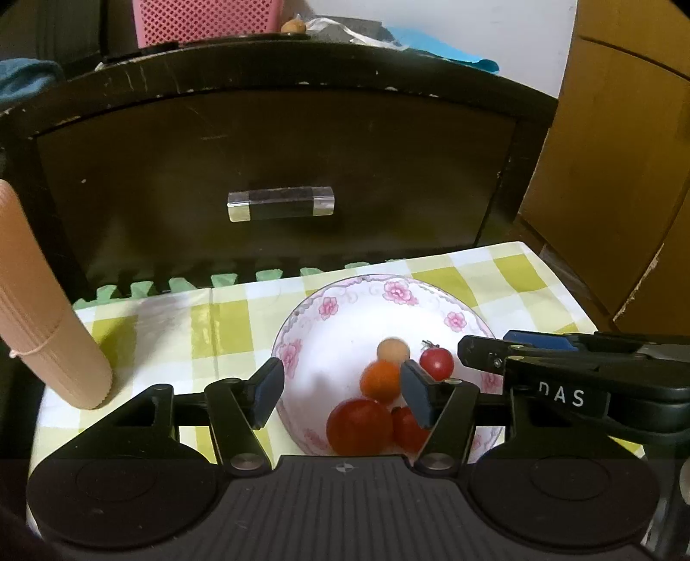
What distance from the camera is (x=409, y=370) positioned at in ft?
0.427

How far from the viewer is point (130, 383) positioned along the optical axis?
21.3cm

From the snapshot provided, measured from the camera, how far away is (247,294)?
29.0cm

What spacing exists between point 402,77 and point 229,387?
237mm

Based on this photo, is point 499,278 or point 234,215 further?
point 499,278

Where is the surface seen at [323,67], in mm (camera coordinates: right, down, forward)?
(-14, -159, 189)

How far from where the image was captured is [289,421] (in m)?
0.189

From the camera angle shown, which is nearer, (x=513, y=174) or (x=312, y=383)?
(x=312, y=383)

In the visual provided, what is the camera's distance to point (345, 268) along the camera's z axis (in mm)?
325

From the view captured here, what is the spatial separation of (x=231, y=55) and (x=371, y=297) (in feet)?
0.734

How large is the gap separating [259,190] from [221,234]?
57mm

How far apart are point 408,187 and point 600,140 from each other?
2.099 ft

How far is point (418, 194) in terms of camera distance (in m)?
0.290

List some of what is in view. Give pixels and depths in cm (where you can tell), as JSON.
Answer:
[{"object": "tan ribbed roll", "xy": [48, 328]}, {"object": "clear handle", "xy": [280, 209]}, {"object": "brown longan", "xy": [393, 350], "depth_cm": 23.4}]

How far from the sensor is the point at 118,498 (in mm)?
41

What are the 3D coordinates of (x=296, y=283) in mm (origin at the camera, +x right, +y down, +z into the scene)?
(-45, -8, 306)

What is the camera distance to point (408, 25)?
1.485 feet

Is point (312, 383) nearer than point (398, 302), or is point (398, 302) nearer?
point (312, 383)
